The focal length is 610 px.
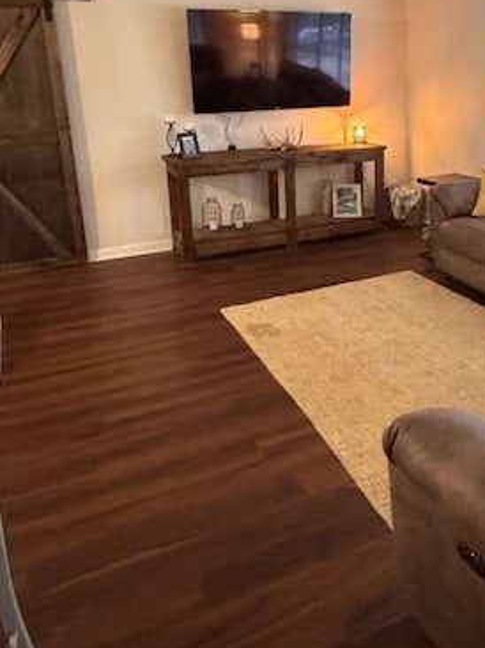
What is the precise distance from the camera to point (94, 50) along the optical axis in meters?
4.80

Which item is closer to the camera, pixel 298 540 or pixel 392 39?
pixel 298 540

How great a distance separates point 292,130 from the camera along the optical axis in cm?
550

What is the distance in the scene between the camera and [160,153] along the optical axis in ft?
17.2

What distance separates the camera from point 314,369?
3193mm

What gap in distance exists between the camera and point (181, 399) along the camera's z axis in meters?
3.11

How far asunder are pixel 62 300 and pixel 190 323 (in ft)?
3.55

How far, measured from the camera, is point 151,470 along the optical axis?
264 centimetres

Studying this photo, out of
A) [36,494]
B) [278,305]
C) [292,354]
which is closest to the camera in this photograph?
[36,494]

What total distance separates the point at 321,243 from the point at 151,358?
2333mm

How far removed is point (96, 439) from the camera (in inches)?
113

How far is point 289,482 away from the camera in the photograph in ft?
8.01

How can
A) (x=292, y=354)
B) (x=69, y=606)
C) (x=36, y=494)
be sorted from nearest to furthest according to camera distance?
(x=69, y=606) → (x=36, y=494) → (x=292, y=354)

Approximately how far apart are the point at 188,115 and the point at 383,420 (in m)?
3.49

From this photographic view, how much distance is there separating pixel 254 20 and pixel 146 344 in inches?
113

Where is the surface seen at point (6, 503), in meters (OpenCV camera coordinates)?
(-0.80, 0.60, 2.57)

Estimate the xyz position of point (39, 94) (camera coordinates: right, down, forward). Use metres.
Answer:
(-1.48, -1.77, 4.79)

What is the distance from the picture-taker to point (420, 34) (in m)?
5.34

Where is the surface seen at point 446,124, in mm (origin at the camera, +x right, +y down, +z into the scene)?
(1932, -1891, 5314)

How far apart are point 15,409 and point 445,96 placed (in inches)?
170

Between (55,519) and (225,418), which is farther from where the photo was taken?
(225,418)

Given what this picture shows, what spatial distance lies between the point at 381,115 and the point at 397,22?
3.06 ft

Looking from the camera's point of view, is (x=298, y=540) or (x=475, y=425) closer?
(x=475, y=425)
